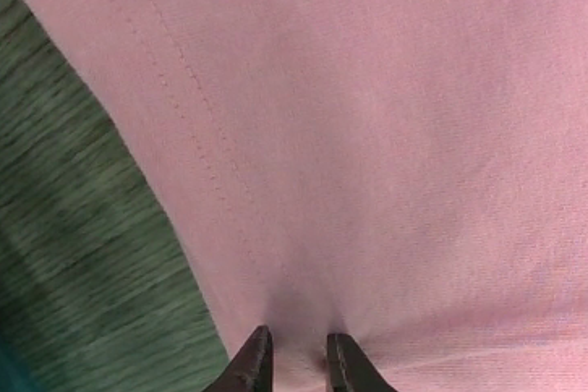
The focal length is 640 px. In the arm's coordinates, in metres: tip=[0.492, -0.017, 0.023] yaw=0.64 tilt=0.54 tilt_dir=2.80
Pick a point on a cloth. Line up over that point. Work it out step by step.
Cloth: pixel (498, 125)
Where the gripper would land: (313, 327)
Offset right in the picture ≈ 0.038 m
Offset up in the picture ≈ 0.053 m
Picture right, in the arm's axes = (cos(yaw), sin(yaw)) = (cos(0.64), sin(0.64)) = (0.802, 0.597)
Picture up, in the arm's axes = (-sin(yaw), cos(yaw)) = (-0.597, 0.802)
Move = offset right · picture right + offset up · picture up = 0.038 · (0.802, 0.597) + 0.053 · (-0.597, 0.802) = (-0.001, 0.065) m
Goal = tip + move = (0.492, -0.017) + (-0.001, 0.065) = (0.491, 0.048) m
Distance to move = √((-0.001)² + 0.065²) = 0.065 m
Lined up already (within 0.02 m)? 0.065 ≥ 0.02, so no
